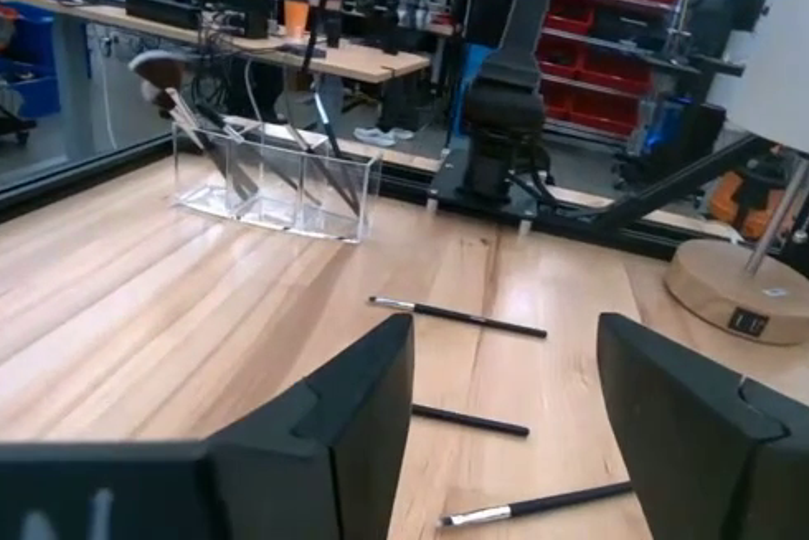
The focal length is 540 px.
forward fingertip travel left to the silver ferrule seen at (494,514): 0.10 metres
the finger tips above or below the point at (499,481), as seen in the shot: above
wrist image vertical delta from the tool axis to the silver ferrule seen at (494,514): 0.16 metres down
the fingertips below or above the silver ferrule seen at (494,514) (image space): above
